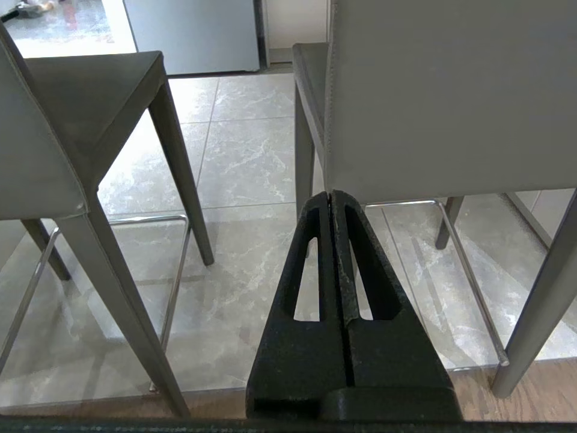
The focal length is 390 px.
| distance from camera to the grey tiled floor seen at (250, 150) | 1.5 metres |
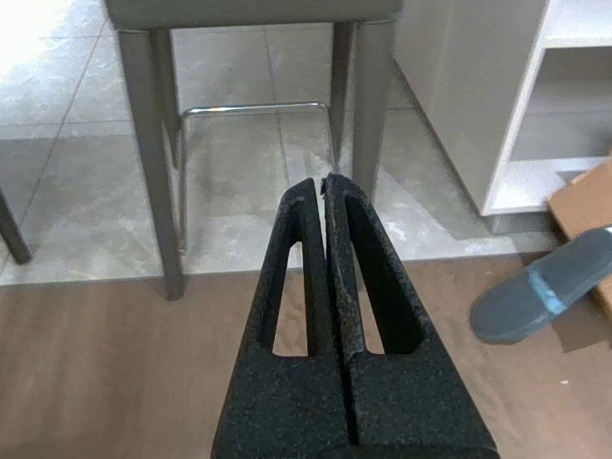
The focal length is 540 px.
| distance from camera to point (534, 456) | 0.8 metres |
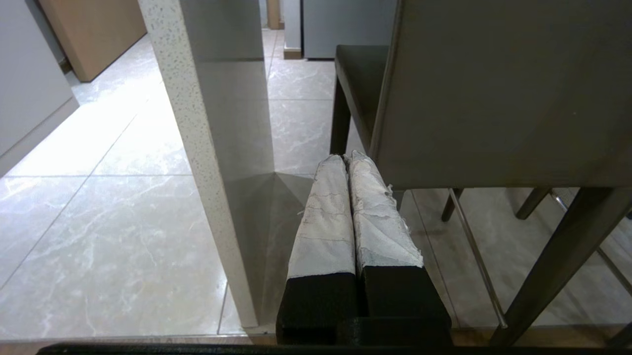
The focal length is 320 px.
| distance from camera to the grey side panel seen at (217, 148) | 0.4 metres |
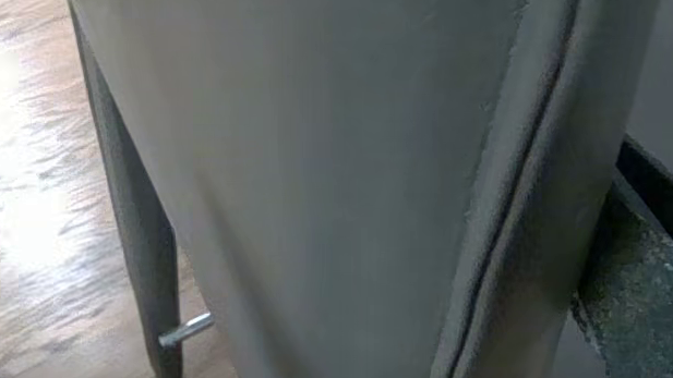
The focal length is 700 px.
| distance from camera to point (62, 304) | 0.9 metres |
